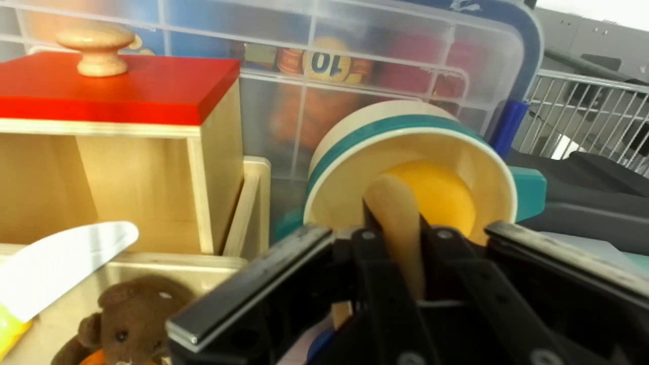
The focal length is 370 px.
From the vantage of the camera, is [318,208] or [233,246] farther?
[318,208]

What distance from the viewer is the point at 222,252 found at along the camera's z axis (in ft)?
0.651

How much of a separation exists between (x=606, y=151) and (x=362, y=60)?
2.517 feet

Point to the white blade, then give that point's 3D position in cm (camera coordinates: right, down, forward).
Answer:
(68, 265), at (-11.2, 3.7, 16.4)

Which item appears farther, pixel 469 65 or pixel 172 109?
pixel 469 65

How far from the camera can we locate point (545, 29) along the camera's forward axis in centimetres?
101.6

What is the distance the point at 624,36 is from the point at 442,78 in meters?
0.795

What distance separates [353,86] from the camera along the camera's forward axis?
0.243 m

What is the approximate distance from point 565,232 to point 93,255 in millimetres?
386

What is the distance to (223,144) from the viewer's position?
0.643ft

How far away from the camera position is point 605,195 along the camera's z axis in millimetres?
373

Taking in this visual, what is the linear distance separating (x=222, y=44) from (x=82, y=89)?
0.093 metres

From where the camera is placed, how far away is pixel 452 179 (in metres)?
0.219

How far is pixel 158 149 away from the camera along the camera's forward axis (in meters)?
0.251

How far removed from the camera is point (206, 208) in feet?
0.551

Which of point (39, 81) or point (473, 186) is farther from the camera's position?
point (473, 186)

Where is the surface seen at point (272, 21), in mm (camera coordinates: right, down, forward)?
(-30, -96, 221)

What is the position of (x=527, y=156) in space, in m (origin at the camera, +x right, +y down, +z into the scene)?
(0.337, -0.043, 0.616)
